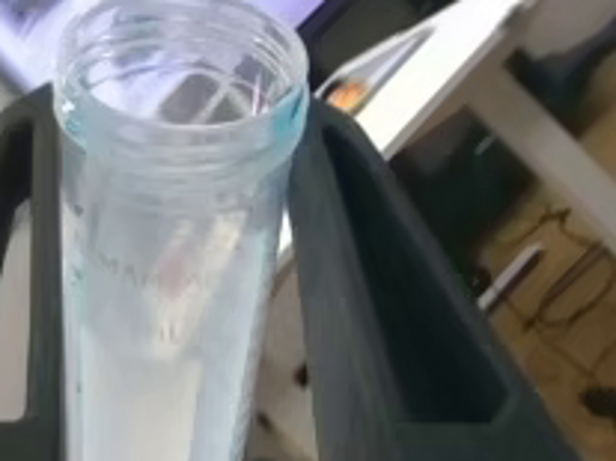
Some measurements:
[request] Estimate the real-world distance between the point at [584, 141] and the point at [504, 251].
A) 0.7ft
B) 1.5ft
[reply] B) 1.5ft
[request] The point at [504, 251] is how far from the camera?
A) 9.5ft
B) 5.7ft
C) 3.5ft
[reply] A) 9.5ft
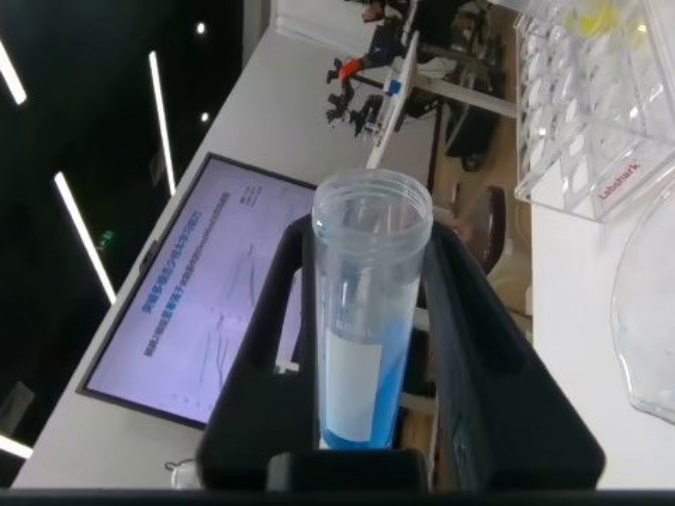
[request] Estimate the real-world distance between the point at [104, 293] and the point at [492, 269].
A) 13.4ft
B) 20.7ft
C) 31.9ft
[reply] B) 20.7ft
[request] The point at [99, 179] is how far from the camera?
A) 17.9ft
B) 33.6ft
C) 9.5ft
[reply] A) 17.9ft
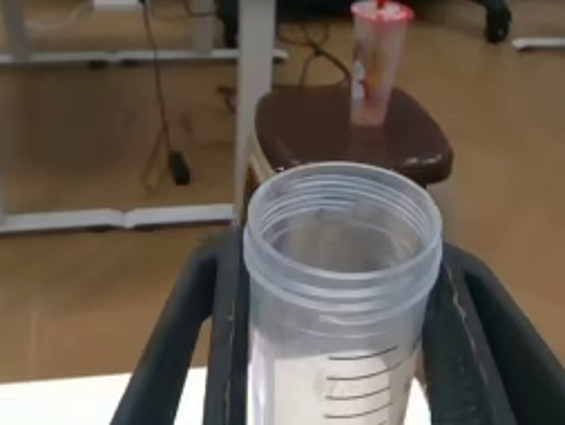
[request] Estimate the real-world distance between the point at [523, 106] and the point at [88, 260].
A) 4.9ft
B) 9.2ft
[reply] A) 4.9ft
[request] The point at [88, 260] is how far from the camera?
A) 2.6ft
B) 1.2ft
C) 5.3ft
D) 0.6ft
[reply] C) 5.3ft
